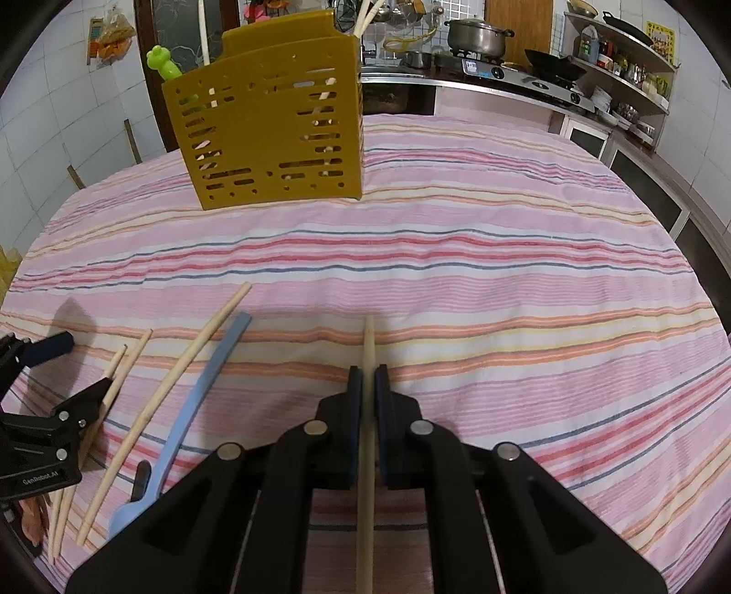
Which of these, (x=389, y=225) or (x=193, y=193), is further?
(x=193, y=193)

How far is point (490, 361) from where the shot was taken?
0.415 ft

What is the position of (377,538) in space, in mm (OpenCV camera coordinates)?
(4, 93, 81)

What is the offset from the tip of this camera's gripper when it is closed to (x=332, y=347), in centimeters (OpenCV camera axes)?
(-1.8, -1.3, 0.6)

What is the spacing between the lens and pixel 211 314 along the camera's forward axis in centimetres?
14.7

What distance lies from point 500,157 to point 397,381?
0.921 ft

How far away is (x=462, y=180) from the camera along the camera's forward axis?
0.227m

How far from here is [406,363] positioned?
0.128m

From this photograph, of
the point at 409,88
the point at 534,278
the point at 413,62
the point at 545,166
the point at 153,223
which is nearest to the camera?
the point at 534,278

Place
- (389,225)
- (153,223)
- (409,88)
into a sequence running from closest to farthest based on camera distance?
(389,225), (153,223), (409,88)

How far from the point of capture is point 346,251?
0.570 ft

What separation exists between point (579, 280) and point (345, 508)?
0.637 feet

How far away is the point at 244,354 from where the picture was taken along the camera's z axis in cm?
13.3

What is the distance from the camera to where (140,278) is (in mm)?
168

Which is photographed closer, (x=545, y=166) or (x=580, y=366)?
(x=580, y=366)

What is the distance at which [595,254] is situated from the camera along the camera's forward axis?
16.8 cm

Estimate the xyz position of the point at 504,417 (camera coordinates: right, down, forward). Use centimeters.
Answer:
(6.3, 5.3, 10.9)

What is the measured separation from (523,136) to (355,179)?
300mm

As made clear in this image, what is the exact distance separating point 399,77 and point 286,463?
3.294ft

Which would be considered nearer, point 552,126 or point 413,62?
point 552,126

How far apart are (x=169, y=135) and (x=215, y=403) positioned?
1873mm

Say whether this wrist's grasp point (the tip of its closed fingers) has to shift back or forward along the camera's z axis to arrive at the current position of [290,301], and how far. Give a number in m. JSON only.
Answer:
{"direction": "forward", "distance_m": 0.023}

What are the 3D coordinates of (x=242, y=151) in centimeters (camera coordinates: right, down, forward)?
(-9.6, -11.5, 18.2)

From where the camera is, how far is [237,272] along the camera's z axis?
0.546 feet

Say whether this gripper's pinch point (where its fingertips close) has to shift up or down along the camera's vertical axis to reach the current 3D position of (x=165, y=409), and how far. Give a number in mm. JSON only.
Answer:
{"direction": "down", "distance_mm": 21}

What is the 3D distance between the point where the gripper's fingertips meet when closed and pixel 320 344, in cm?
2.9

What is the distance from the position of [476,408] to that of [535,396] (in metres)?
0.033
